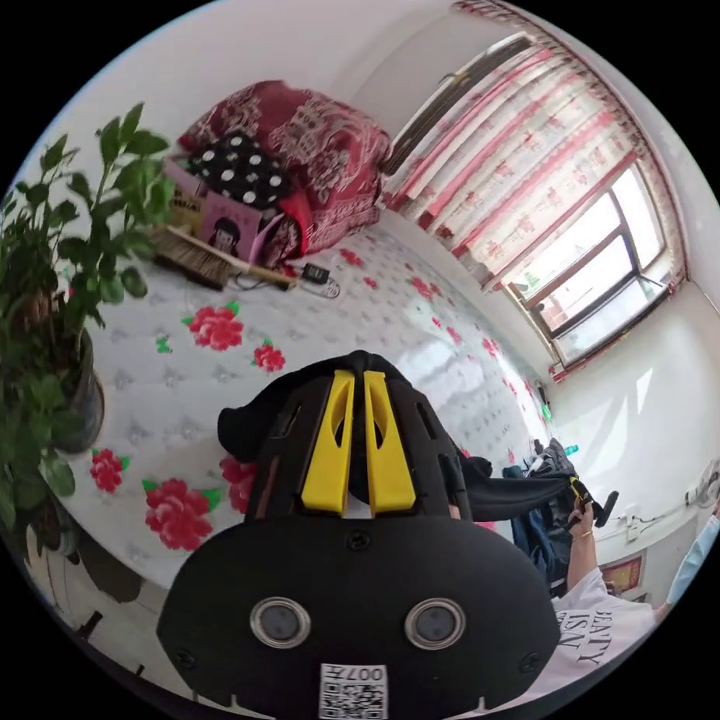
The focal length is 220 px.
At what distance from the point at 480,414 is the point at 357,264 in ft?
3.571

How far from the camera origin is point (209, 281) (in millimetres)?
555

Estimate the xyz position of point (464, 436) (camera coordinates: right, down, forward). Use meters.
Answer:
(0.476, 0.346, 0.896)

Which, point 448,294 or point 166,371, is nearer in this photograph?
point 166,371

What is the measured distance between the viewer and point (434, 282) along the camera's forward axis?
1779 millimetres

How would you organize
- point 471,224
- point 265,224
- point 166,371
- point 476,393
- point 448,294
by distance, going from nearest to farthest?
point 166,371 → point 265,224 → point 476,393 → point 471,224 → point 448,294

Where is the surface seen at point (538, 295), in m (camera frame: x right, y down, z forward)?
(2.021, -0.756, 1.934)

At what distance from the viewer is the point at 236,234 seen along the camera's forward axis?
23.48 inches

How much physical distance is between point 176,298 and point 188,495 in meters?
0.530

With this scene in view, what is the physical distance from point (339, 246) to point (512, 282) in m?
1.939

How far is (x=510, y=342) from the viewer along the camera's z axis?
218.7 cm

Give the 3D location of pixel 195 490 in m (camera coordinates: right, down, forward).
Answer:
(-0.335, 0.258, 0.317)

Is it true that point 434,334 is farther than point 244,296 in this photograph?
Yes

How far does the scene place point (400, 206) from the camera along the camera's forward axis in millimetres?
1476

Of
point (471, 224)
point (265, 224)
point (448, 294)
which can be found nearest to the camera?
point (265, 224)

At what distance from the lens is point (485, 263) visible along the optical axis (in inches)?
64.10

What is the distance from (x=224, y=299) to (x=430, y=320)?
44.41 inches

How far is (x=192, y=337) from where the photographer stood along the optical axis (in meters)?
0.479

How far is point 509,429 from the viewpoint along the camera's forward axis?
4.010ft

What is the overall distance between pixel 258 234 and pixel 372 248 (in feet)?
3.305

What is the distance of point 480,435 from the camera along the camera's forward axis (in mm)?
979

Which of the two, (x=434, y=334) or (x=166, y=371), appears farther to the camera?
(x=434, y=334)

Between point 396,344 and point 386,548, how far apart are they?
3.106 ft
